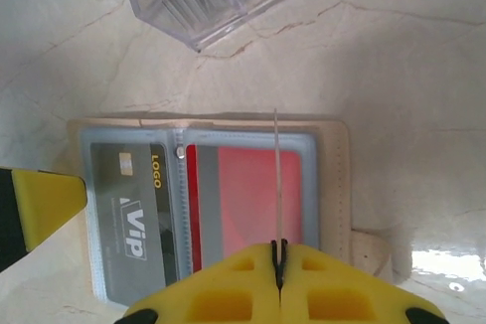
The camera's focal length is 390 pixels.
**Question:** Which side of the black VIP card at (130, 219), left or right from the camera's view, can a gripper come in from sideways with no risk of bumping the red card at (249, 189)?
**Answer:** Left

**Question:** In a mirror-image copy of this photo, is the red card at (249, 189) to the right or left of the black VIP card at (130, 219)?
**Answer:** Left

